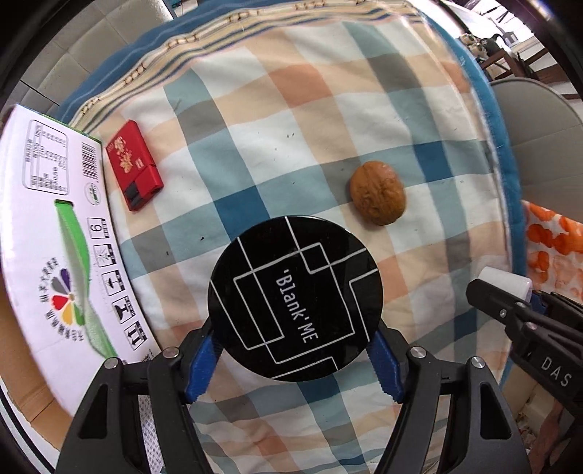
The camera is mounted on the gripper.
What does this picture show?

It shows a gripper holding a round black object over a checked cloth that has a few small items on it.

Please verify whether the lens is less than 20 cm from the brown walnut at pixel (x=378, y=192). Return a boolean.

True

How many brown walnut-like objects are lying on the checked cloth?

There is one.

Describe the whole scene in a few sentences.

A round black object with white lines and lettering is held between dark gripper fingers above a checked cloth in blue, peach and white. A small red box and a brown, walnut-like object lie on the cloth, and a white box with printed labels stands at the left. Part of another dark device and an orange patterned item can be seen at the right edge.

